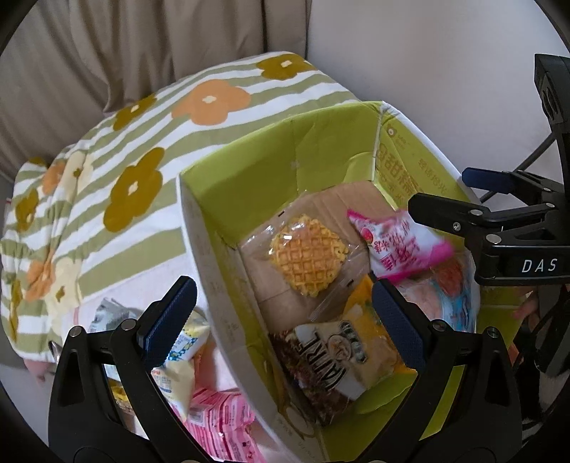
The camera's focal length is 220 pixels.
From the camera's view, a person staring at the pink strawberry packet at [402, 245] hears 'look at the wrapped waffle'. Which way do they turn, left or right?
Left
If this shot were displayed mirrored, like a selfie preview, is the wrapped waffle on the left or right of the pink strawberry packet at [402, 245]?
Right
